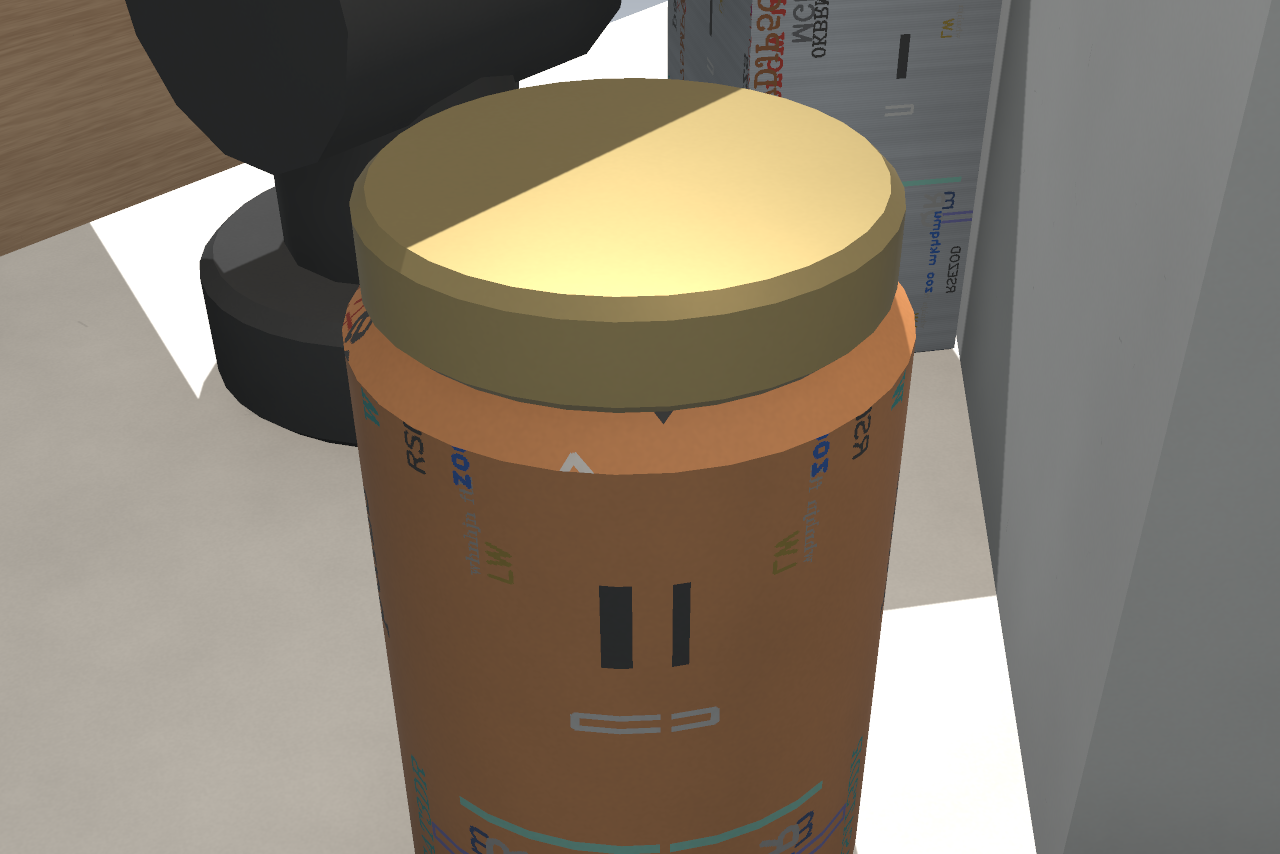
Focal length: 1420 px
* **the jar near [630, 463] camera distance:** 16 cm.
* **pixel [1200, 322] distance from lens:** 17 cm.
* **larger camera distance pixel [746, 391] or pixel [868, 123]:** Pixel [868, 123].
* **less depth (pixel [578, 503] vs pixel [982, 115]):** Pixel [578, 503].
